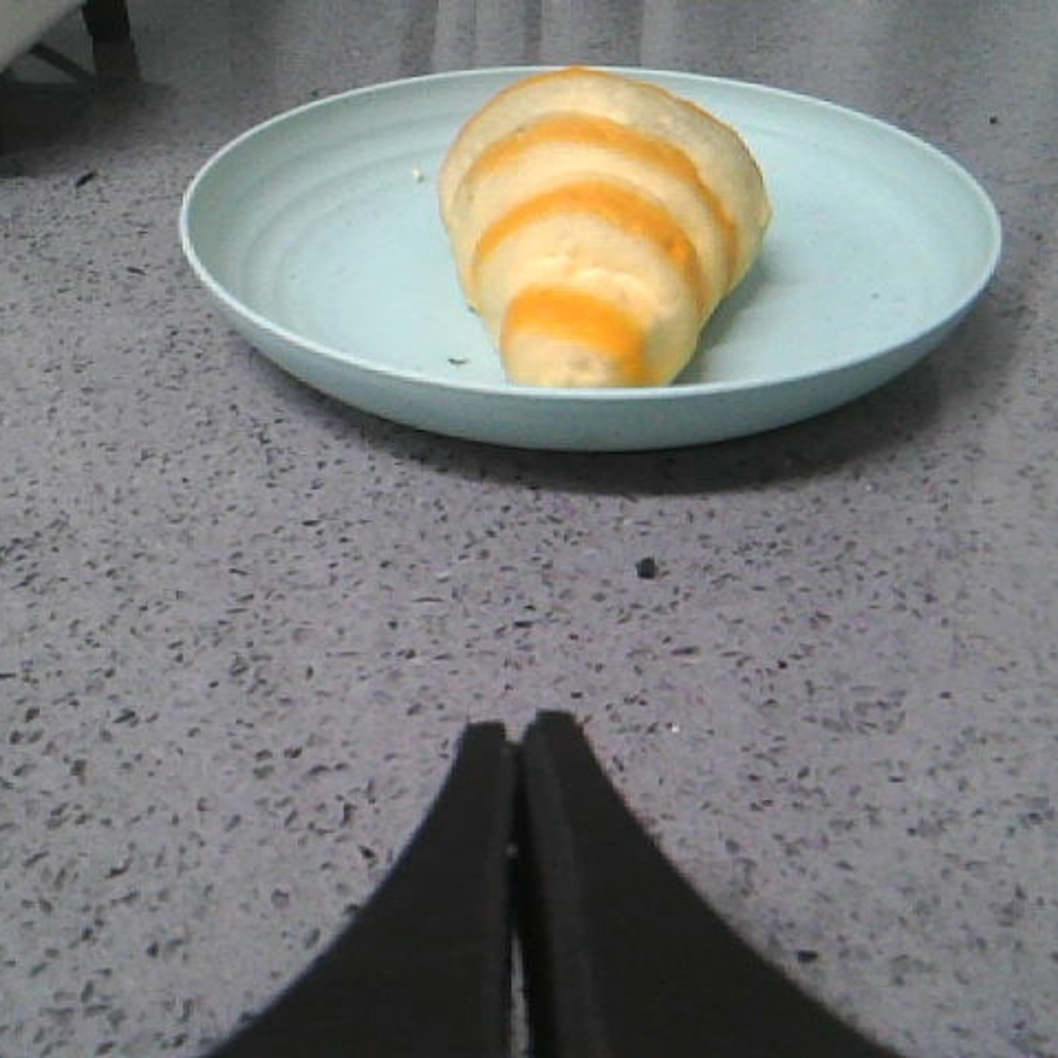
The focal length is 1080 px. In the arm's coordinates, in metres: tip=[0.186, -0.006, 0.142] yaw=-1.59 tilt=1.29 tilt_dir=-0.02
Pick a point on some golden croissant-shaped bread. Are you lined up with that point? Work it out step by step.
Golden croissant-shaped bread: at (605, 223)
Spot straight below the gripper: (541, 983)
Error right in the picture ≈ 0.021 m
Error up in the picture ≈ 0.147 m
Picture right, in the arm's axes = (cos(yaw), sin(yaw)) = (cos(-1.59), sin(-1.59)) = (-0.019, -1.000)
Picture up, in the arm's axes = (-sin(yaw), cos(yaw)) = (1.000, -0.019)
Move = error right × picture right + error up × picture up = 0.021 × (-0.019, -1.000) + 0.147 × (1.000, -0.019) = (0.147, -0.024) m
Target = tip + move = (0.186, -0.006) + (0.147, -0.024) = (0.333, -0.030) m
Distance to move = √(0.147² + (-0.024)²) = 0.149 m
Lined up (within 0.02 m)? 0.149 ≥ 0.02, so no
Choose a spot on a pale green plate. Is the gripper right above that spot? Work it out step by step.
Pale green plate: at (298, 241)
Spot straight below the gripper: (541, 983)
Error right in the picture ≈ -0.059 m
Error up in the picture ≈ 0.210 m
Picture right, in the arm's axes = (cos(yaw), sin(yaw)) = (cos(-1.59), sin(-1.59)) = (-0.019, -1.000)
Picture up, in the arm's axes = (-sin(yaw), cos(yaw)) = (1.000, -0.019)
Move = error right × picture right + error up × picture up = -0.059 × (-0.019, -1.000) + 0.210 × (1.000, -0.019) = (0.211, 0.055) m
Target = tip + move = (0.186, -0.006) + (0.211, 0.055) = (0.397, 0.049) m
Distance to move = √(0.211² + 0.055²) = 0.218 m
Lined up (within 0.02 m)? 0.218 ≥ 0.02, so no
